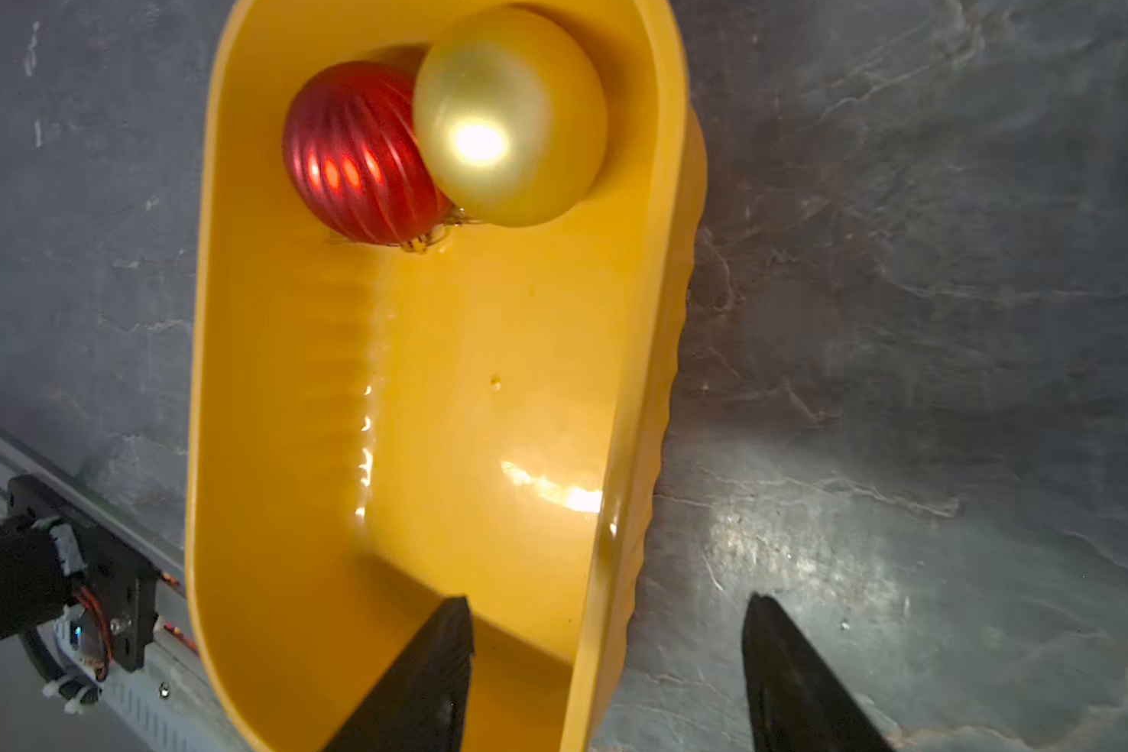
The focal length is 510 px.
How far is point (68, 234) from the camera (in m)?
0.356
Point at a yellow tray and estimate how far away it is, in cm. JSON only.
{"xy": [433, 403], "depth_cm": 21.5}
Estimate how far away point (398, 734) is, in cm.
6.5
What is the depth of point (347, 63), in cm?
17.2
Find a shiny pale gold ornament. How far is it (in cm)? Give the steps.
Location: (510, 95)
Edge pixels: (424, 158), (598, 77)
Size in pixels = √((598 - 424)² + (158 - 77)²) = 192 px
Real size ≈ 5.5 cm
Distance = focal length × real size / size in pixels = 510 × 5.5 / 192 = 14.6 cm
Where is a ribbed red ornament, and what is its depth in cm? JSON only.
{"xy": [351, 158], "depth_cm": 16.3}
